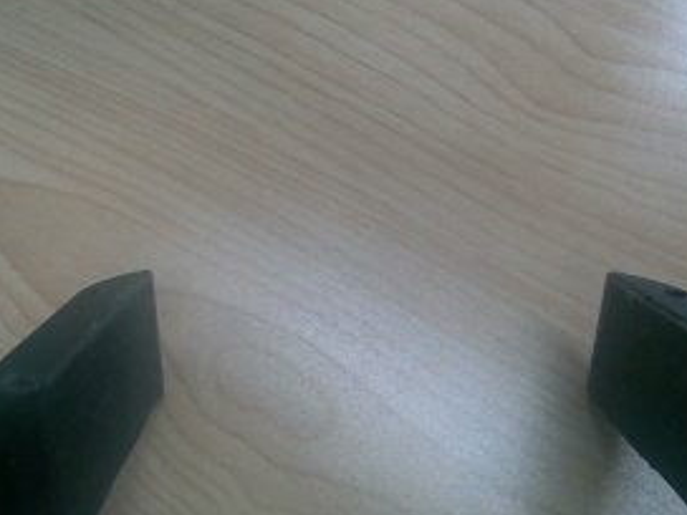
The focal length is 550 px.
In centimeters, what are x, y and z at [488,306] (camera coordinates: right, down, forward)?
(2.9, 1.0, 11.1)

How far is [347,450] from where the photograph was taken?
0.315 feet

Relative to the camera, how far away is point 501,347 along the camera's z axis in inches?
4.19

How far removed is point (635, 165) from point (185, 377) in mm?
110

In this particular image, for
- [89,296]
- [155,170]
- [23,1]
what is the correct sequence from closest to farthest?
[89,296]
[155,170]
[23,1]

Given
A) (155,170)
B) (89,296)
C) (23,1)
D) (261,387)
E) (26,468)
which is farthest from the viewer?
(23,1)

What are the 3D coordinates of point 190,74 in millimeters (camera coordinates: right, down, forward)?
(-39, -47, 141)

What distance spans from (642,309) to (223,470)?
71 mm

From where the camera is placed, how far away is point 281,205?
4.78 inches

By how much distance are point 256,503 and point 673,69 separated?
14.6 cm

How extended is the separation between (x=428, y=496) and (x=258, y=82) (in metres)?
0.104

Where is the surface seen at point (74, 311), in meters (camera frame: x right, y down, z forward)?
(-0.038, 0.008, 0.076)

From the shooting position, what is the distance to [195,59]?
144 mm

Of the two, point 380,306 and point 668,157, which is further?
point 668,157

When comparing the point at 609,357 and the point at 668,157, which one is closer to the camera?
the point at 609,357

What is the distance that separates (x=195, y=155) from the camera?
0.419 ft

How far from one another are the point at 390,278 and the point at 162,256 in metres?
0.048

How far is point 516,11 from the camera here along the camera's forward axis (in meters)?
0.156

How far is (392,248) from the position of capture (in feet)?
0.383

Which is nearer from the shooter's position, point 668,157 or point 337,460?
point 337,460

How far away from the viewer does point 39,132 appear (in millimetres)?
130

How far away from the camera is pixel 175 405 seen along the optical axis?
0.324 ft

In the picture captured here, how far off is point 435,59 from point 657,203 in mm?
64
